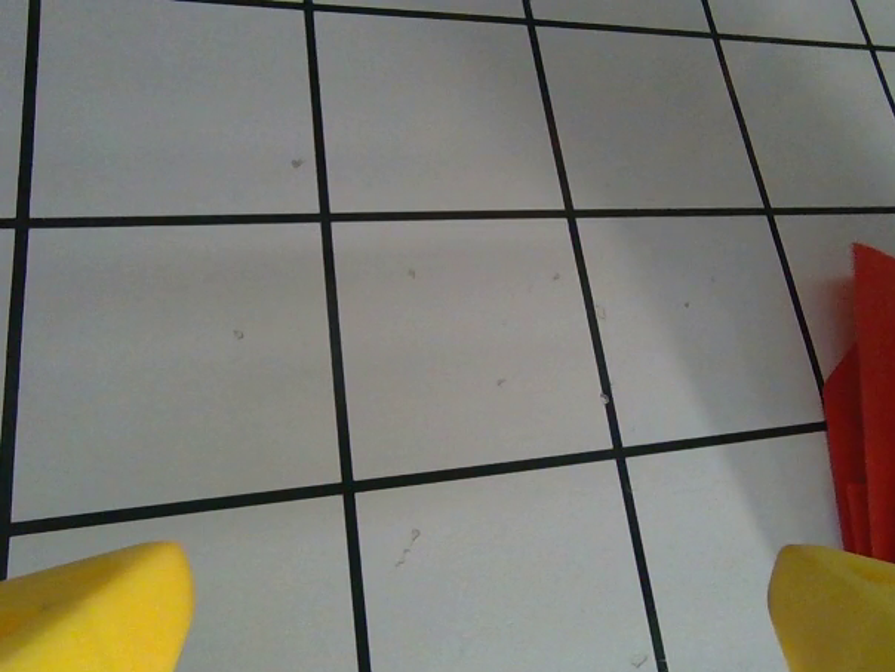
how far forward must the claw go to be level with the red paper at column 889, row 416
I need it in mm. Reply in plain English.
Answer:
138 millimetres more.
